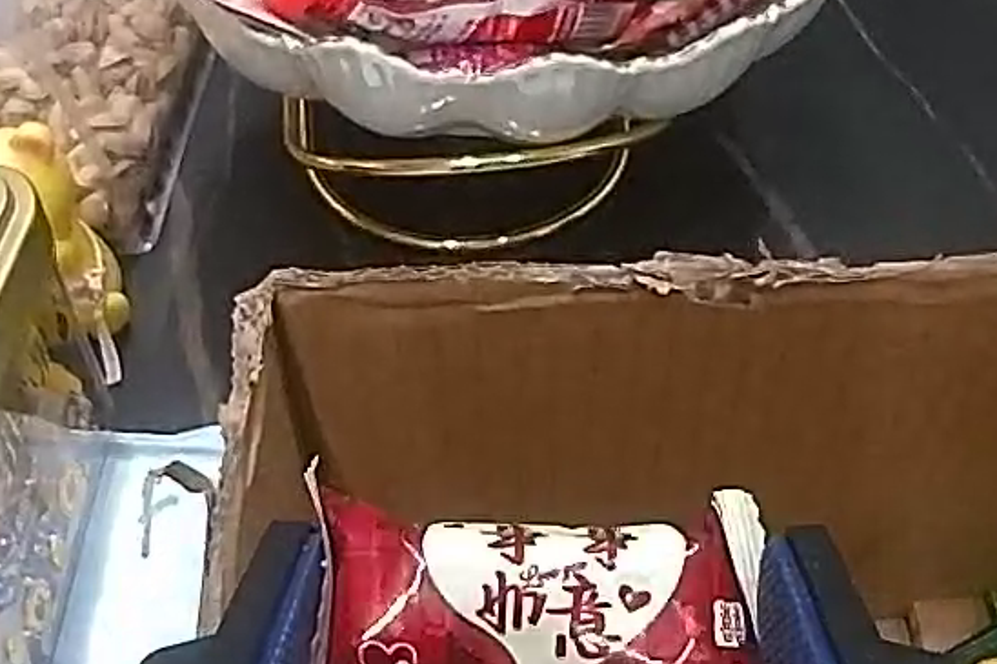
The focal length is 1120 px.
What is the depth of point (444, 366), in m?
0.220
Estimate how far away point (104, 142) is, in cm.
44.3
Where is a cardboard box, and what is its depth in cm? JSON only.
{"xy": [988, 422], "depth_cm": 24.3}
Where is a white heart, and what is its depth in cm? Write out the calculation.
Pixel: (563, 593)
Opposite edges: (452, 610), (661, 610)
Size in pixels = 661 − 452 = 209 px
Real size ≈ 2.1 cm
Distance = focal length × real size / size in pixels = 1120 × 2.1 / 209 = 11.3 cm
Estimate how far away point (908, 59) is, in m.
0.539
